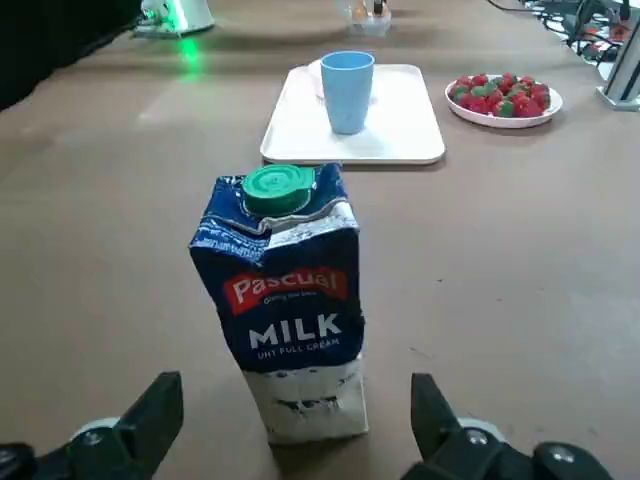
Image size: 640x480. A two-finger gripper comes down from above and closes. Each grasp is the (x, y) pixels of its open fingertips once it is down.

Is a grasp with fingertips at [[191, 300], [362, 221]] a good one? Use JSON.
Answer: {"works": true}

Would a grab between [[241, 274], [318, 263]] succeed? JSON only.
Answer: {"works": false, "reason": "too_narrow"}

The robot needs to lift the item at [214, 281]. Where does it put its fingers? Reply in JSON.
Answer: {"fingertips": [[193, 282], [357, 212]]}

